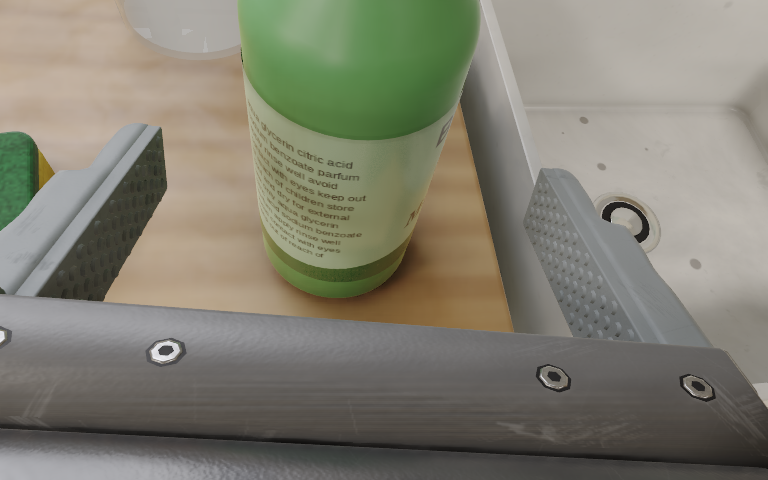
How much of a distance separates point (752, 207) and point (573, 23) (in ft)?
1.128

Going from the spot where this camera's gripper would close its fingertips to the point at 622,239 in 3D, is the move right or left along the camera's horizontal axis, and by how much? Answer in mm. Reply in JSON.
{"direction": "right", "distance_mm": 66}

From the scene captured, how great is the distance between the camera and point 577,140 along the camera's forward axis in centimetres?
74.5

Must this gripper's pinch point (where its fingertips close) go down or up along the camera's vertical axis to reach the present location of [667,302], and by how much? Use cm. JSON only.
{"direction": "down", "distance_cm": 3.1}

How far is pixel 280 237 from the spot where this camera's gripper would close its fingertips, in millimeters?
65

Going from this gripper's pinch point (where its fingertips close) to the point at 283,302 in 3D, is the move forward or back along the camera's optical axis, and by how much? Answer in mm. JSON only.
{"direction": "forward", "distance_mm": 86}

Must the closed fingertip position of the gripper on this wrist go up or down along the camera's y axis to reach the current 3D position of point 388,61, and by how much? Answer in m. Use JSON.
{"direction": "up", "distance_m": 0.025}

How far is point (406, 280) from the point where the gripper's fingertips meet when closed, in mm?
108

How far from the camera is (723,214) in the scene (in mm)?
716

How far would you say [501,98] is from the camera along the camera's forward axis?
344 millimetres

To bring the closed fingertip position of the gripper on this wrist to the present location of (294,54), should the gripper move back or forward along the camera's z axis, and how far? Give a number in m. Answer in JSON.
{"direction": "back", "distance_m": 0.028}

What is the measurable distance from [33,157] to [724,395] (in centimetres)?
25.5

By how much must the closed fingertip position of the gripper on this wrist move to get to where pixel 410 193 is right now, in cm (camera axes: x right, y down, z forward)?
(1.8, 0.2, 2.7)

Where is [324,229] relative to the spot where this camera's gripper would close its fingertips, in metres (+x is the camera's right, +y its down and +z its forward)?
(-0.012, 0.015, 0.033)

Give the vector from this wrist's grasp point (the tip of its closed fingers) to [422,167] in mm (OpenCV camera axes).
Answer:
(21, -5, 16)

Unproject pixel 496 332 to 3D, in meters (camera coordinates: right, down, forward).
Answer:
(0.016, 0.013, 0.081)

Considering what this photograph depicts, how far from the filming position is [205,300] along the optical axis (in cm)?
24.4

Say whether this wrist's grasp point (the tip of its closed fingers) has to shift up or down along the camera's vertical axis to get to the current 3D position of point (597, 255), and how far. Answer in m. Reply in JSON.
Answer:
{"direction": "down", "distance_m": 0.022}

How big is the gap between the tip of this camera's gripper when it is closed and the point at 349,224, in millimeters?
32
